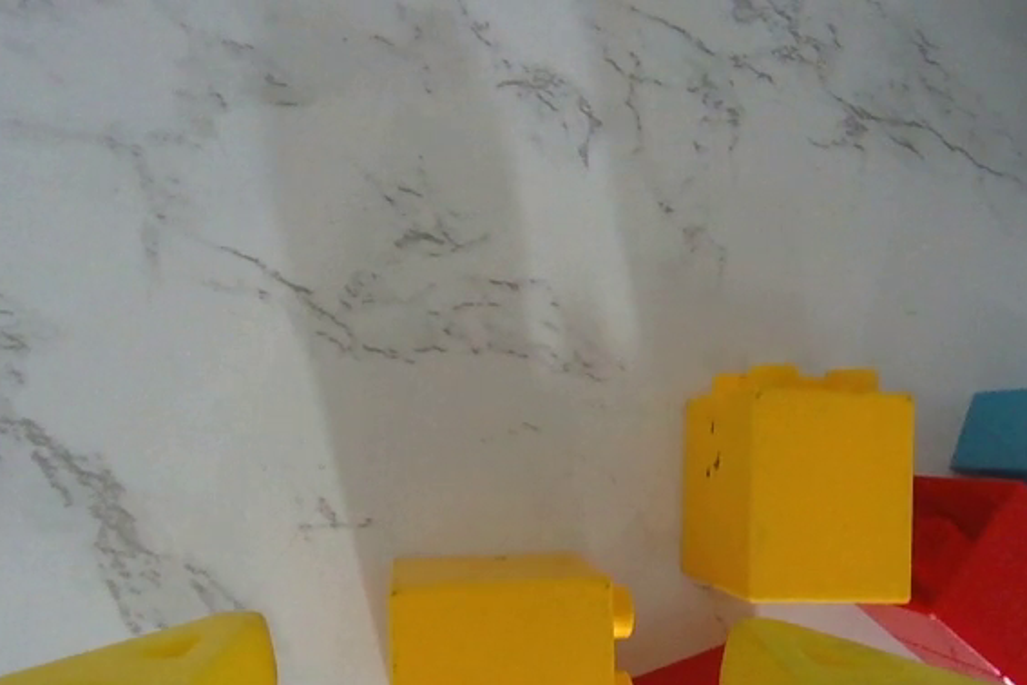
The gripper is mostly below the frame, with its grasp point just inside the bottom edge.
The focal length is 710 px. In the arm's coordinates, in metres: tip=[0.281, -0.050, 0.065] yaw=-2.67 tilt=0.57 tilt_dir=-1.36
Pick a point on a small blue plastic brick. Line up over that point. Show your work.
Small blue plastic brick: pixel (1020, 430)
Going straight down, the gripper lands at: (477, 613)
Offset right in the image ≈ 0.117 m
Offset up in the image ≈ 0.032 m
Image right, in the arm's axes = (cos(yaw), sin(yaw)) = (cos(-2.67), sin(-2.67)) = (-0.891, -0.454)
Image up, in the arm's axes = (-sin(yaw), cos(yaw)) = (0.454, -0.891)
Move = offset right * image right + offset up * image up = 0.117 * (-0.891, -0.454) + 0.032 * (0.454, -0.891) = (-0.090, -0.082) m
Goal = tip + move = (0.281, -0.050) + (-0.090, -0.082) = (0.191, -0.132) m
Length of the move = sqrt((-0.090)^2 + (-0.082)^2) = 0.122 m
Lined up already (within 0.02 m)? 0.122 >= 0.02, so no
